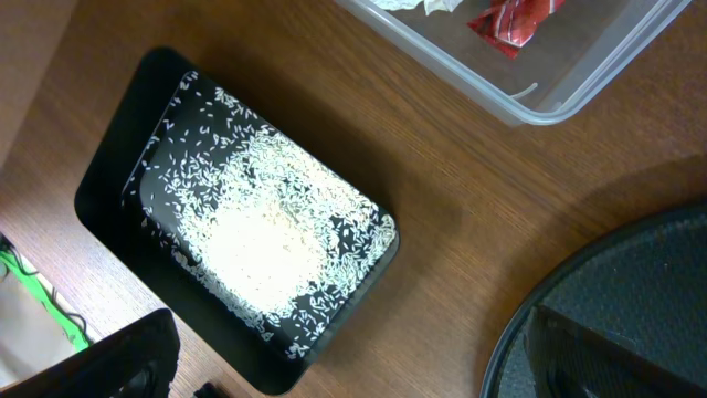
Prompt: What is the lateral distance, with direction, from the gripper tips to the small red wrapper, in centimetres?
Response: Right 10.1 cm.

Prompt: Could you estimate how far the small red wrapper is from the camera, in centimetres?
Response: 23.7 cm.

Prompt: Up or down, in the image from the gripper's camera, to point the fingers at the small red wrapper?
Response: Up.

